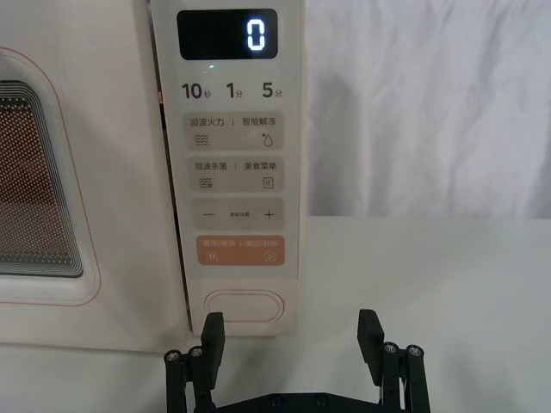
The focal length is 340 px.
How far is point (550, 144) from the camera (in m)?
0.511
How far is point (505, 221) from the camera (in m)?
0.470
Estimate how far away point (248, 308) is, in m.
0.246
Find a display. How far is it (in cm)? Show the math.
Position in the image: (213, 34)
Opposite edges: (179, 35), (277, 33)
Apparent span = sqrt((277 - 179)**2 + (35 - 33)**2) = 98 px
Actual span ~ 5.2 cm
Distance from the camera = focal length * actual span / apparent span = 340 * 5.2 / 98 = 18.0 cm
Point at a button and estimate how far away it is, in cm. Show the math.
Position in the image: (245, 305)
Opposite edges: (204, 306), (283, 306)
Apparent span = 283 - 204 = 79 px
Actual span ~ 5.8 cm
Distance from the camera = focal length * actual span / apparent span = 340 * 5.8 / 79 = 25.0 cm
